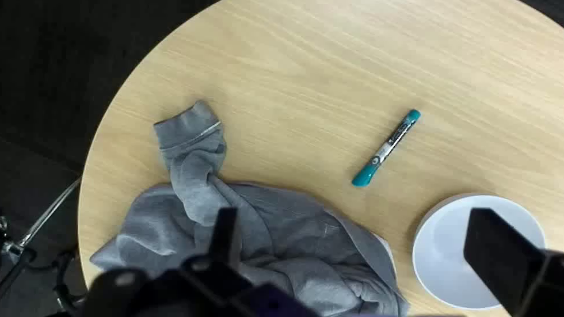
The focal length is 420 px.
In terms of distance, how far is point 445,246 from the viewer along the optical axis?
2.039ft

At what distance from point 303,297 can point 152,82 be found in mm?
381

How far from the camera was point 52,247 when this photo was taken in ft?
5.53

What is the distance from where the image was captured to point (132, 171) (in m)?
0.66

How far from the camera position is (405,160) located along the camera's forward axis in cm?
61.7

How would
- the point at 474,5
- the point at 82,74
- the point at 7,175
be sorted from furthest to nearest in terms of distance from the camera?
1. the point at 7,175
2. the point at 82,74
3. the point at 474,5

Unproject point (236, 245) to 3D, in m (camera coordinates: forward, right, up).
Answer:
(0.133, -0.015, -0.028)

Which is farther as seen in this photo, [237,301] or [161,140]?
[161,140]

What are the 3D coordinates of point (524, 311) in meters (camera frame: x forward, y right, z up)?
(0.091, 0.052, -0.033)

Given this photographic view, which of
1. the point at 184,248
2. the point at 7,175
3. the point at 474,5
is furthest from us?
the point at 7,175

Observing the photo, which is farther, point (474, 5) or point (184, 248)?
point (184, 248)

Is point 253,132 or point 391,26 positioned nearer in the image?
point 391,26

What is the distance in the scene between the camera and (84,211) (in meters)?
0.68

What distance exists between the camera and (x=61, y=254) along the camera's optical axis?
1.66 m

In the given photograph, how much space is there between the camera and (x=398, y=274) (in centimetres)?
66.2

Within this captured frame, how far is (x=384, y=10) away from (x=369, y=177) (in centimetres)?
22.6

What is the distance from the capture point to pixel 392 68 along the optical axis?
1.922ft

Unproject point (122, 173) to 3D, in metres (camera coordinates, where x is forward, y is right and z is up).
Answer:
(0.662, -0.253, -0.024)

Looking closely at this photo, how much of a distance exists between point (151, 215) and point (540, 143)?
1.843 ft

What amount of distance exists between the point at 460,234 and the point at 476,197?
0.07 m

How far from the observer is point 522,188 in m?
0.61

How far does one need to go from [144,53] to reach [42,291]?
44.37 inches

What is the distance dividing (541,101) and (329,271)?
36.9 centimetres
